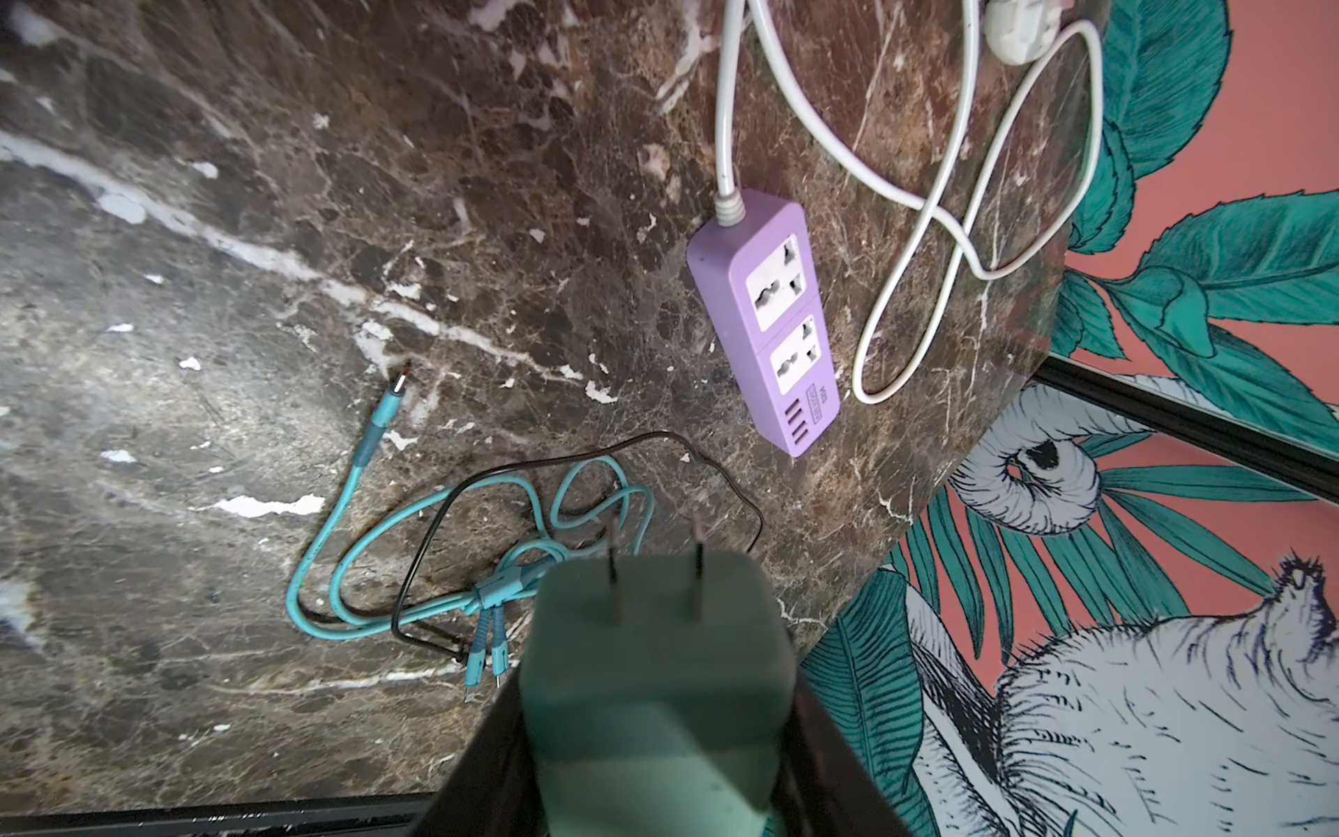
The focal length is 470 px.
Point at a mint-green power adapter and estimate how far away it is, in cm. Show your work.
Location: (657, 672)
Edges: (521, 694), (793, 694)
Size in pixels = 793 − 521 = 272 px
Real size ≈ 3.9 cm
Depth = focal length × real size / size in pixels = 470 × 3.9 / 272 = 6.7 cm
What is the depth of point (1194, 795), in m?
0.473
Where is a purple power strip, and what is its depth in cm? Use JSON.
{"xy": [750, 263], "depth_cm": 21.2}
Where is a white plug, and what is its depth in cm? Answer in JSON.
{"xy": [1020, 47], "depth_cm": 27.5}
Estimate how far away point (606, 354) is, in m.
0.228
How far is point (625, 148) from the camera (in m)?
0.189
